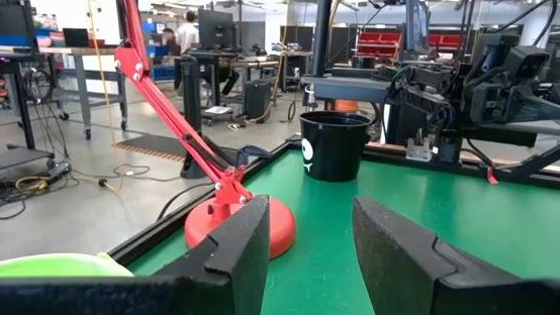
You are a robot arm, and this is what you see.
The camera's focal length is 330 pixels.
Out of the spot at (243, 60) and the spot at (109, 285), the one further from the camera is the spot at (243, 60).
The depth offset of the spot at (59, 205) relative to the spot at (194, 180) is -0.50 m.
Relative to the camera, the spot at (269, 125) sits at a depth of 4.49 m.
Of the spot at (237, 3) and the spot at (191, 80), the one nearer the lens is the spot at (191, 80).
